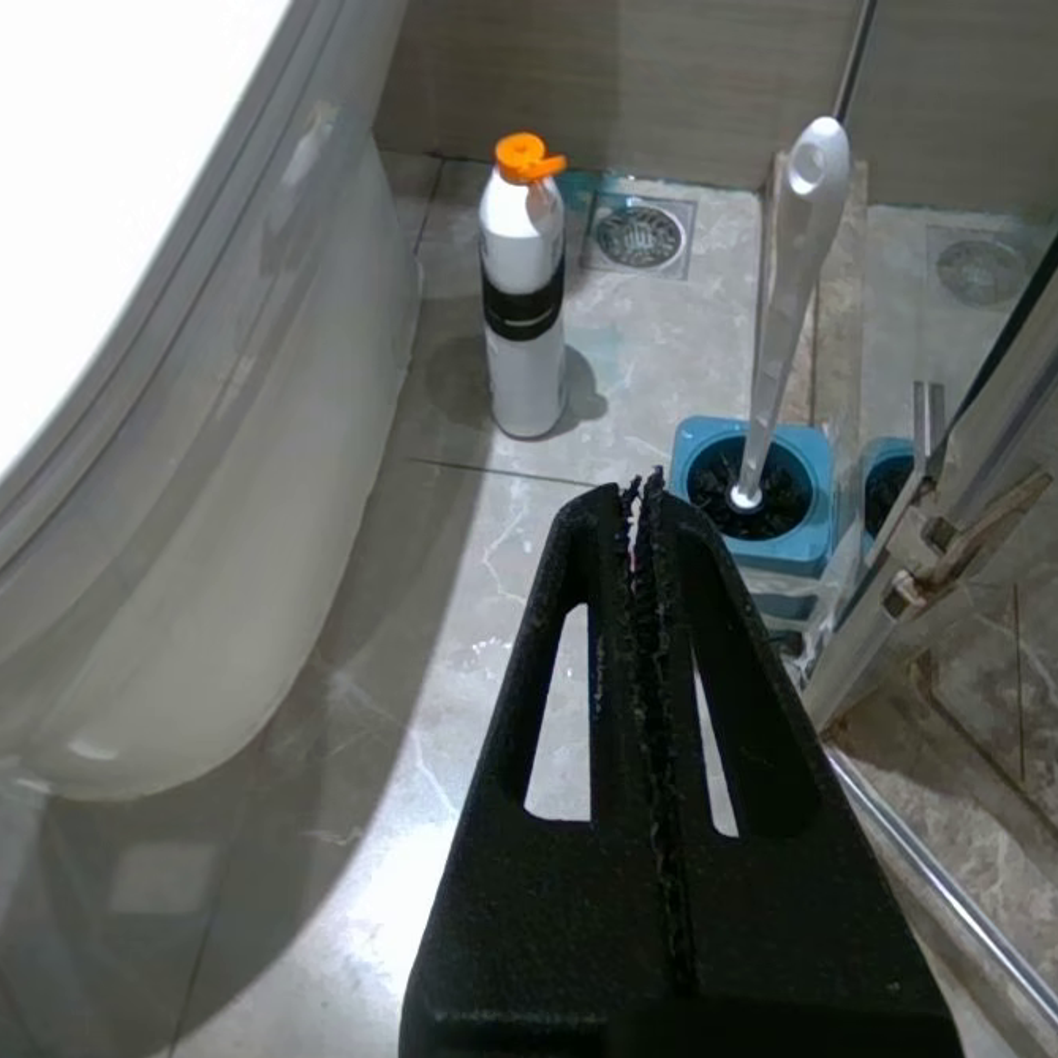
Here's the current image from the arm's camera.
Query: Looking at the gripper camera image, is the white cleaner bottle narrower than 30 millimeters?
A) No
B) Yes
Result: A) No
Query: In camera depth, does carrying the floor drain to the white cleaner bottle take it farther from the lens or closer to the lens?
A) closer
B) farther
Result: A) closer
